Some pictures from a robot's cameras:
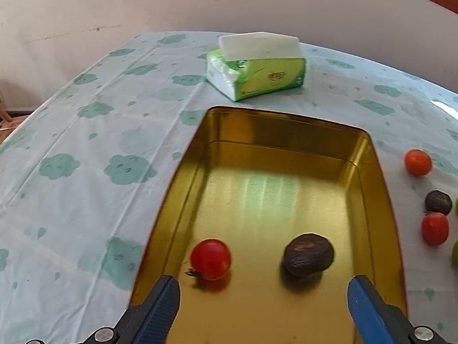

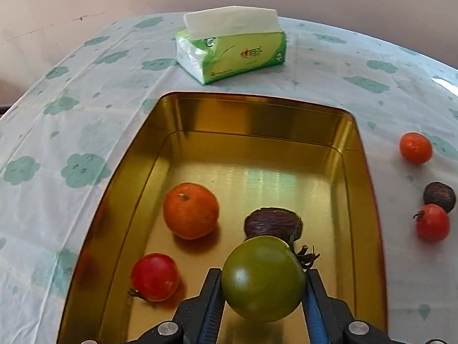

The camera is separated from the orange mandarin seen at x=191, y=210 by 177 mm.
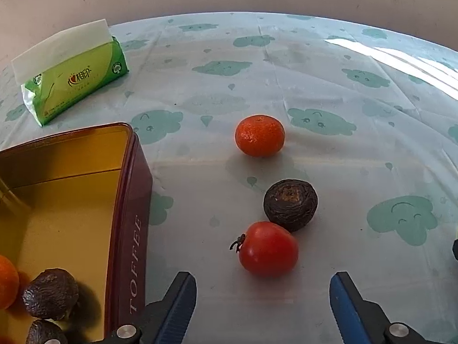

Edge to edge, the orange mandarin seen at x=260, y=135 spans 39 mm.
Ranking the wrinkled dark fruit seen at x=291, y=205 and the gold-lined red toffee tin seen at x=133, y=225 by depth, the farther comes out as the wrinkled dark fruit.
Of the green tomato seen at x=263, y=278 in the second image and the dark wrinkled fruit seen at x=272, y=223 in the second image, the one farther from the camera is the dark wrinkled fruit.
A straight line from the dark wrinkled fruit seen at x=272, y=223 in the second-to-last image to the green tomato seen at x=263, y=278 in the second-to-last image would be 82 mm long.
